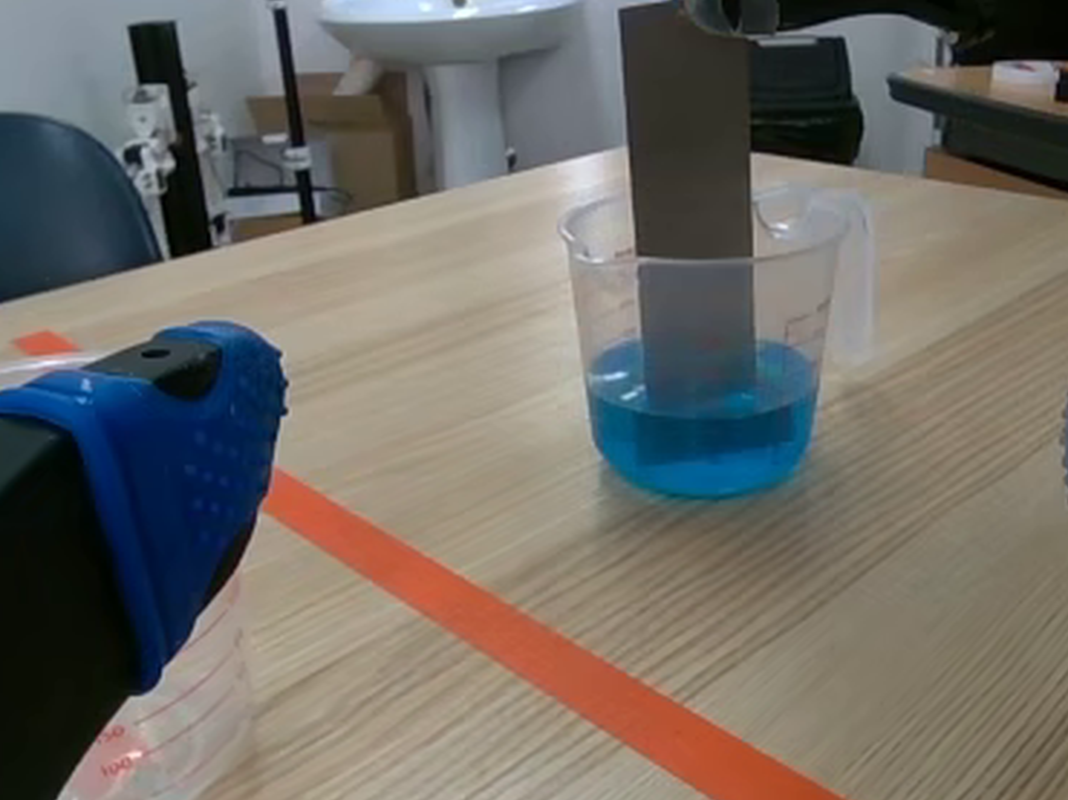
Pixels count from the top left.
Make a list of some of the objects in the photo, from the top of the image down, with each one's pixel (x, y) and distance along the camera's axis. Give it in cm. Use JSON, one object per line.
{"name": "black trash bin", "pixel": [803, 105], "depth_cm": 216.6}
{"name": "cardboard box", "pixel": [368, 137], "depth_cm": 255.2}
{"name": "clear measuring cup", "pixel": [702, 376], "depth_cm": 35.3}

